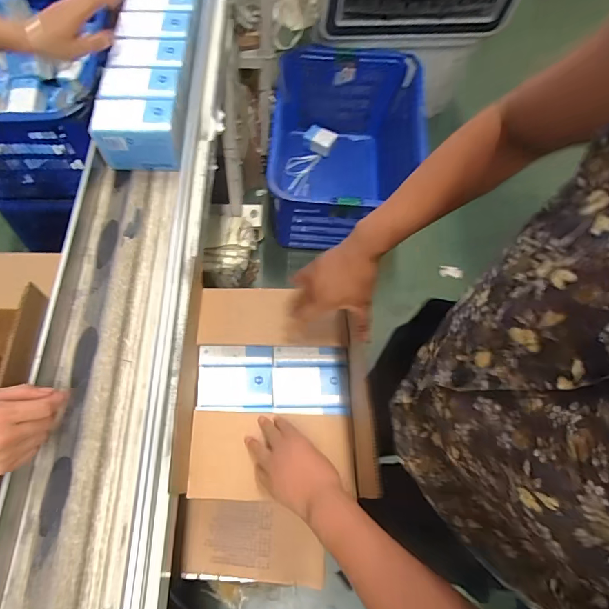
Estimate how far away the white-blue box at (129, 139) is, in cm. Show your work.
Edges: (90, 134), (180, 134)
Real span ≈ 14.2 cm
Apparent span = 180 - 90 = 90 px
Focal length ≈ 400 px
Distance = focal length * real span / apparent span = 400 * 14.2 / 90 = 63.1 cm
